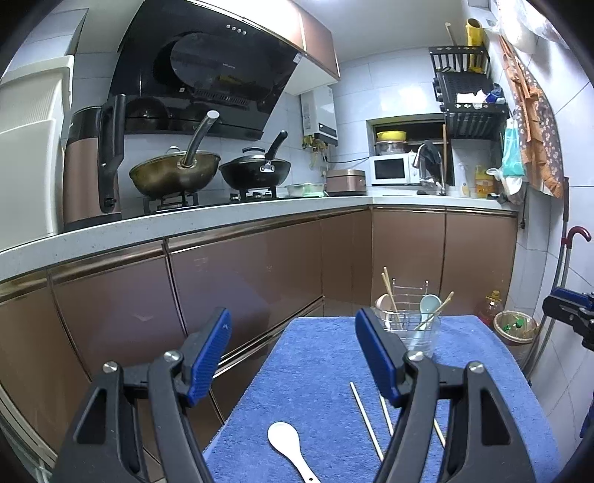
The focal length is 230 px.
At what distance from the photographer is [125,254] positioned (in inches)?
13.14

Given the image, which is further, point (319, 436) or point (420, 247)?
point (420, 247)

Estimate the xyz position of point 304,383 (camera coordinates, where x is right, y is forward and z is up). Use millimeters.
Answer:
(20, 391, -261)

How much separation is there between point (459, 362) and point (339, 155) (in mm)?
1844

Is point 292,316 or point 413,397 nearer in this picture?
point 413,397

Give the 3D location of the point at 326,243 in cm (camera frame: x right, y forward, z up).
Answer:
(12.6, 88.6, 2.7)

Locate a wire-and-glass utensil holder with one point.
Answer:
(412,327)

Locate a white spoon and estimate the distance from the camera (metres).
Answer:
[288,444], 0.242 metres

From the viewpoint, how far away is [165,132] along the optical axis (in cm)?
81.9

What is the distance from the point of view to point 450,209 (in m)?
0.992

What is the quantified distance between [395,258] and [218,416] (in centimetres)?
119.5

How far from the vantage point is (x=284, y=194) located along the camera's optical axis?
4.662ft

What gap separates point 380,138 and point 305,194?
0.949 meters

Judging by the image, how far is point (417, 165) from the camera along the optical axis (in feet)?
4.174

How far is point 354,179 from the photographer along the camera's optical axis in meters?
1.600

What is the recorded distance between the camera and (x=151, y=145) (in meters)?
0.788

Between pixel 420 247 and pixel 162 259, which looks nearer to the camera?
pixel 162 259

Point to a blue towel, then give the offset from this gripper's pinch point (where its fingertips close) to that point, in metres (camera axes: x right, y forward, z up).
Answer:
(316, 372), offset (0.046, 0.291, -0.217)

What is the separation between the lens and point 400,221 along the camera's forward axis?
1.191 m

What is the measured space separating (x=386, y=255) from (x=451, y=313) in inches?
21.68
